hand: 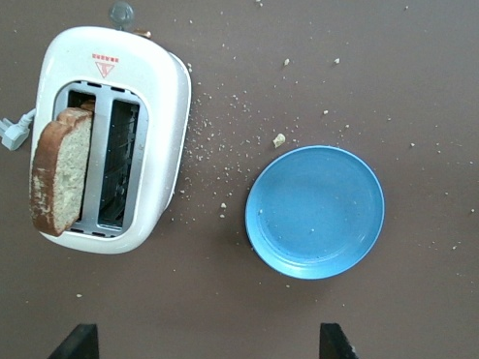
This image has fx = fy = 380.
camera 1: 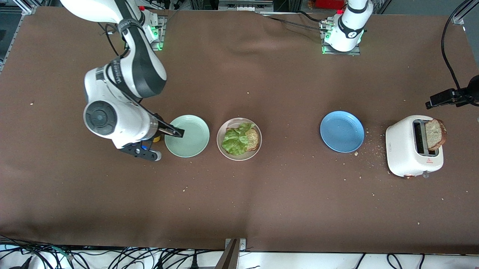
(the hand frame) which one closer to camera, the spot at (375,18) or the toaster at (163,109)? The toaster at (163,109) is closer.
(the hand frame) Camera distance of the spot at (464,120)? Depth: 21.2 inches.
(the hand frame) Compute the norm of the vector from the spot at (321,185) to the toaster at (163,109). Straight line: 10.8 inches.
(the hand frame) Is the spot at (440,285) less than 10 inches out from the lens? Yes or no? no
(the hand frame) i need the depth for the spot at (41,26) About 18.8 inches.
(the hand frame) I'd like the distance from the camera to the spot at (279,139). 20.7 inches from the camera.
